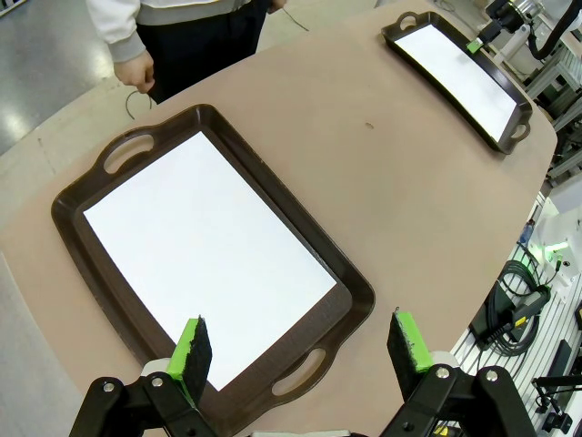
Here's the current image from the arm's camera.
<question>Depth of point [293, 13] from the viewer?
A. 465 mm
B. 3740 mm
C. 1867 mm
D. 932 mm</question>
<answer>C.</answer>
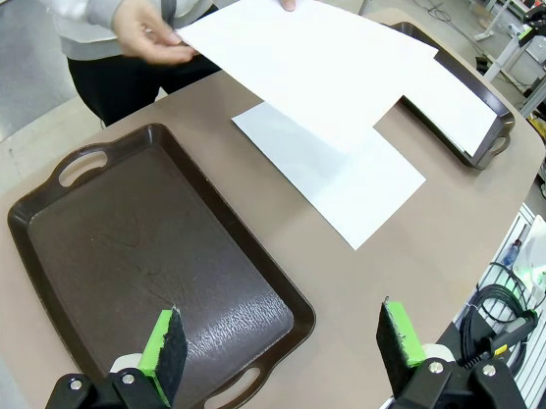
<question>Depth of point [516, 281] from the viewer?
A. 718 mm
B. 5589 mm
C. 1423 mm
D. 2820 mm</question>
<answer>A.</answer>
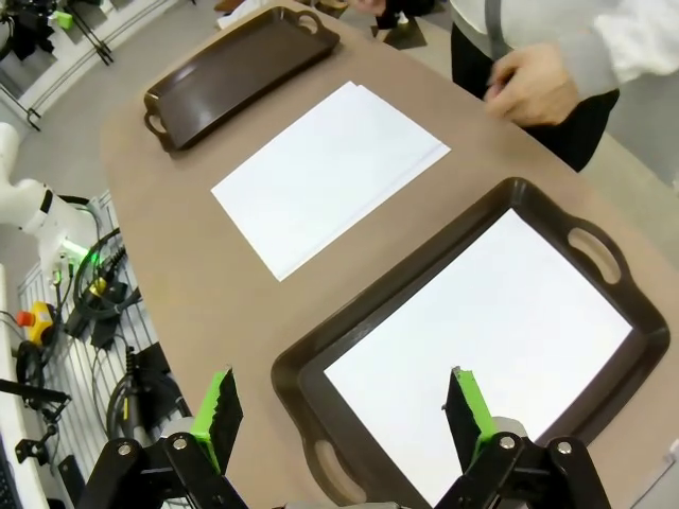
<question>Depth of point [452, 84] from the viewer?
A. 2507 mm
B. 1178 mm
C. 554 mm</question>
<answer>C.</answer>
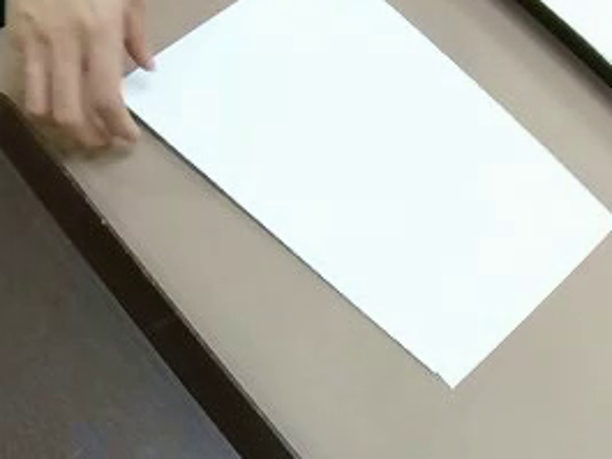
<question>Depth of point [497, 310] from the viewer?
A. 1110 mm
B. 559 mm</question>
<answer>B.</answer>
